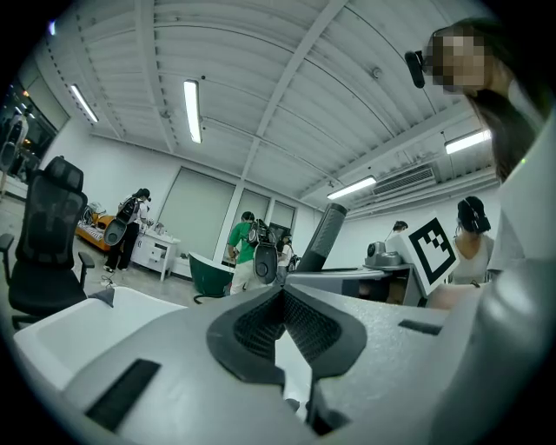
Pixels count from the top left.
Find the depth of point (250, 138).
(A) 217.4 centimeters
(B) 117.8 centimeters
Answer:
A
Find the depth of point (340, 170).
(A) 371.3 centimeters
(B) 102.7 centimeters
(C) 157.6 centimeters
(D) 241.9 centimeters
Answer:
D
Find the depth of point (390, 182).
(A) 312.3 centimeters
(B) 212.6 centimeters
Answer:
B
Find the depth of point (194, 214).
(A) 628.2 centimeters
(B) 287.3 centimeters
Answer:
B
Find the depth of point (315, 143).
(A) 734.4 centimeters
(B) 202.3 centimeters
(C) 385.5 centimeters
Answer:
B
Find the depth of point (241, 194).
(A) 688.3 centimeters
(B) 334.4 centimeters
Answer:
B
